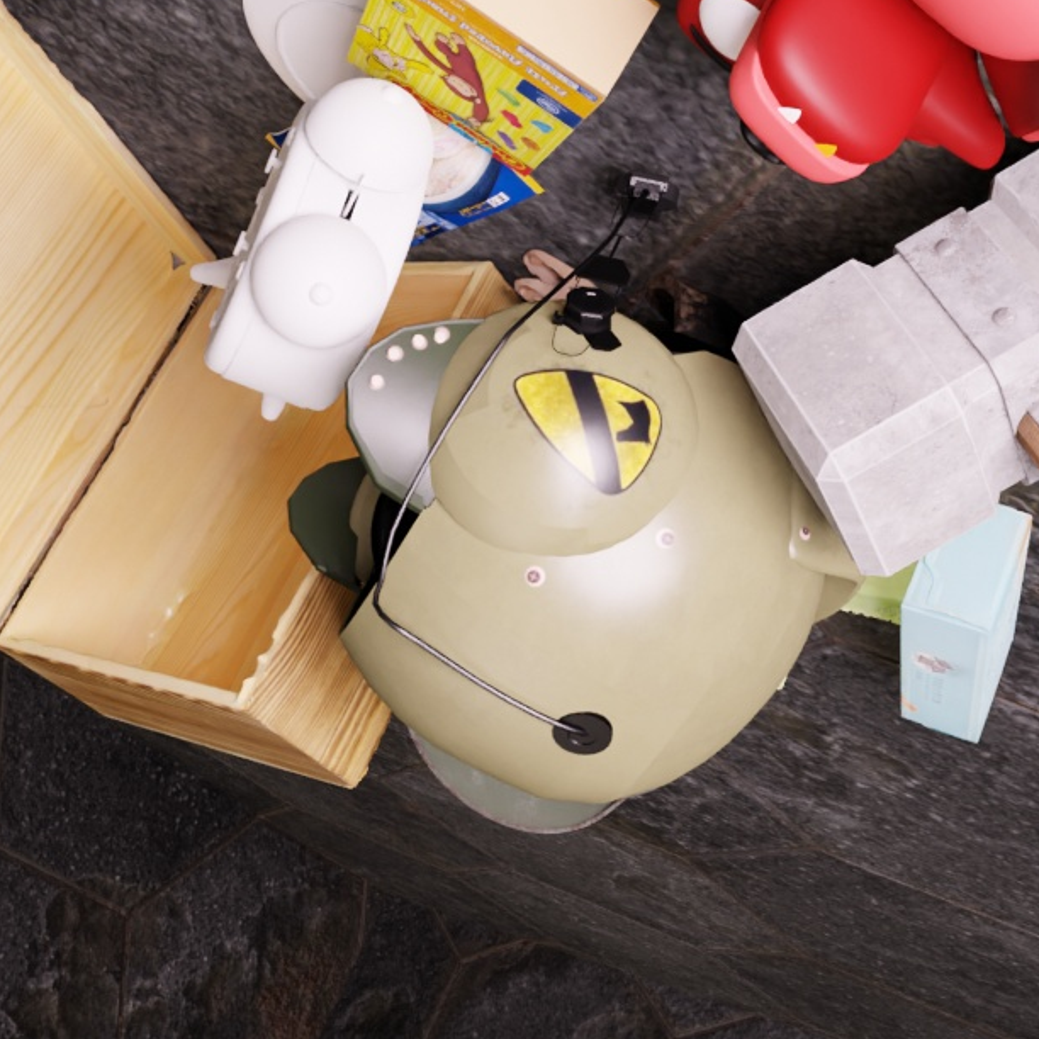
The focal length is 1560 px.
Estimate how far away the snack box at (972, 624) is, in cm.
88.9
